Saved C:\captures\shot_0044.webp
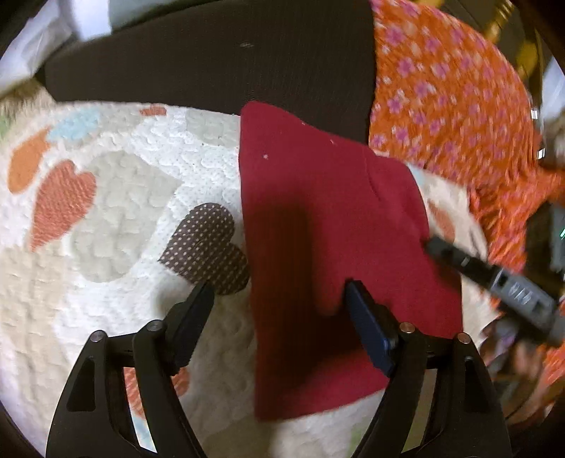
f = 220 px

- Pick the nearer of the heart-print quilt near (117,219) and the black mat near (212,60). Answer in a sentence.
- When the heart-print quilt near (117,219) and the black mat near (212,60) are compared by distance to the camera, the closer is the heart-print quilt.
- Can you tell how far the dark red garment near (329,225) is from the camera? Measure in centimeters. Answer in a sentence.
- In camera coordinates, the dark red garment near (329,225) has a depth of 14.3 cm.
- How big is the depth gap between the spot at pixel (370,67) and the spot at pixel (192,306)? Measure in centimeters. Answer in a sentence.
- The spot at pixel (370,67) is farther from the camera than the spot at pixel (192,306) by 14.4 cm.
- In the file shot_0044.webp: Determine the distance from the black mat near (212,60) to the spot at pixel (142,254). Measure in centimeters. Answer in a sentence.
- The 3D distance between the black mat near (212,60) and the spot at pixel (142,254) comes to 26.2 cm.
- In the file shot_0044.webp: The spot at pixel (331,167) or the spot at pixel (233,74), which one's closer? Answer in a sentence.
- From the camera's viewpoint, the closer of the spot at pixel (233,74) and the spot at pixel (331,167) is the spot at pixel (331,167).
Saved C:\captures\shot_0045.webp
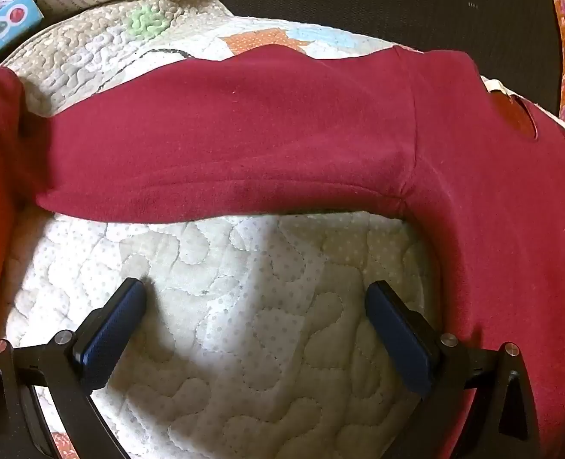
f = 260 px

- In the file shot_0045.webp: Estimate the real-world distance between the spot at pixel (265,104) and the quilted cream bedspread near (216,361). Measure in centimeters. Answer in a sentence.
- The real-world distance between the spot at pixel (265,104) and the quilted cream bedspread near (216,361) is approximately 13.4 cm.
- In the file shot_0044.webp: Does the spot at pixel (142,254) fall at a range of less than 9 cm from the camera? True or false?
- false
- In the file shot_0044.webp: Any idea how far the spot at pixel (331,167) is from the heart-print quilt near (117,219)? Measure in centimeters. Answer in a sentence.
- In the real scene, the spot at pixel (331,167) and the heart-print quilt near (117,219) are separated by 18.9 cm, point to point.
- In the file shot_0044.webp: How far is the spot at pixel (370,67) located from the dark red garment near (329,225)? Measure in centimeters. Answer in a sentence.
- The Euclidean distance from the spot at pixel (370,67) to the dark red garment near (329,225) measures 27.2 cm.
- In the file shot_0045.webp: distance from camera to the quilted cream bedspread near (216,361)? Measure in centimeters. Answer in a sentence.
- The depth of the quilted cream bedspread near (216,361) is 9.3 cm.
